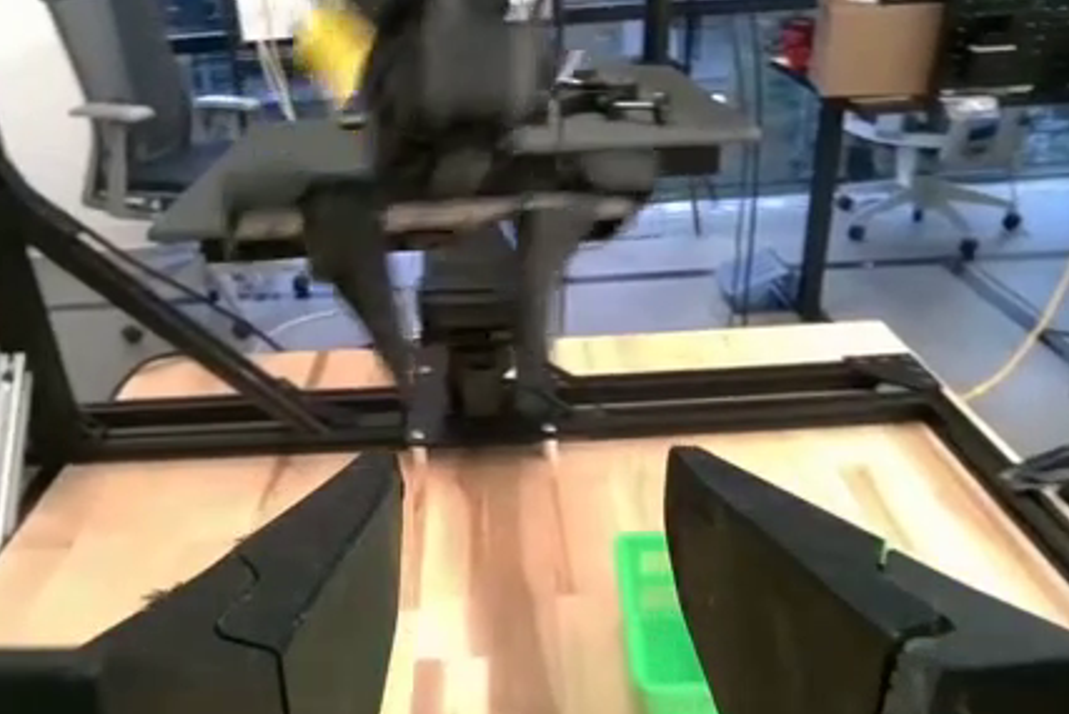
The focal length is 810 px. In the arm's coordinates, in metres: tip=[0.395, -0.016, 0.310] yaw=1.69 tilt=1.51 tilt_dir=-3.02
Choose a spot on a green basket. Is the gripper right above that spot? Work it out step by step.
Green basket: pixel (672, 657)
Going straight down, the gripper lands: below the image
Offset right in the image ~ 0.091 m
Offset up in the image ~ 0.262 m
Image right, in the arm's axes = (cos(yaw), sin(yaw)) = (cos(1.69), sin(1.69)) = (-0.119, 0.993)
Image up, in the arm's axes = (-sin(yaw), cos(yaw)) = (-0.993, -0.119)
Move = offset right * image right + offset up * image up = 0.091 * (-0.119, 0.993) + 0.262 * (-0.993, -0.119) = (-0.271, 0.059) m
New position = tip + move = (0.395, -0.016) + (-0.271, 0.059) = (0.124, 0.043) m
Distance to move = sqrt((-0.271)**2 + 0.059**2) = 0.277 m
Lined up (within 0.02 m)? 0.277 >= 0.02, so no
